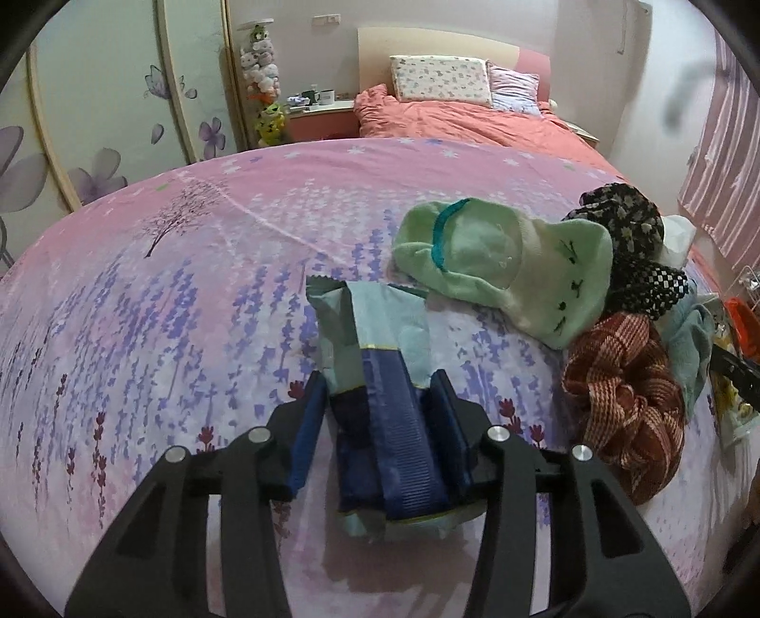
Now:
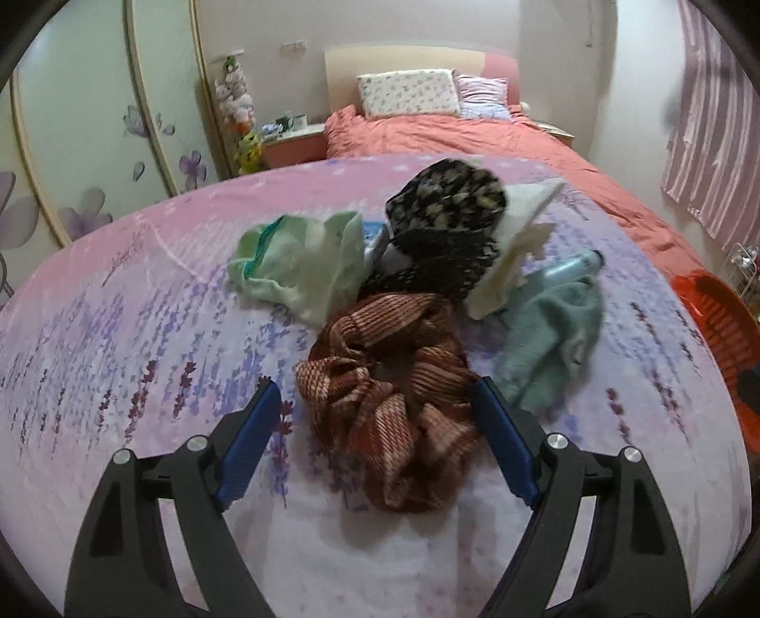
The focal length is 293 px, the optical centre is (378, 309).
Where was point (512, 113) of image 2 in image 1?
[541, 109]
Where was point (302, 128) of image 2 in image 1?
[329, 103]
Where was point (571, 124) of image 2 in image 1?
[594, 127]
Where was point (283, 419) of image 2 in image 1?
[538, 445]
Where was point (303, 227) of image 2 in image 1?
[509, 220]
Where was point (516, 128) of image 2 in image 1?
[546, 125]
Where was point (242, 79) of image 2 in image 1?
[270, 48]
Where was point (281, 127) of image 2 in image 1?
[308, 100]
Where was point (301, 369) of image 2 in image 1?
[596, 393]
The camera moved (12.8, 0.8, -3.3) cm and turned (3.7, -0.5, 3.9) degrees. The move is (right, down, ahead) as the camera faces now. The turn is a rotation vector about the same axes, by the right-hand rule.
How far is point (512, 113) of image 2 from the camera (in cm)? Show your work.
Match in image 1: (541, 109)
Lens distortion: too large to triangulate
Depth ≈ 171.7 cm
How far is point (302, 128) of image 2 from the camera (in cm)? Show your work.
Match in image 1: (329, 103)
Lens distortion: too large to triangulate
Depth ≈ 171.5 cm
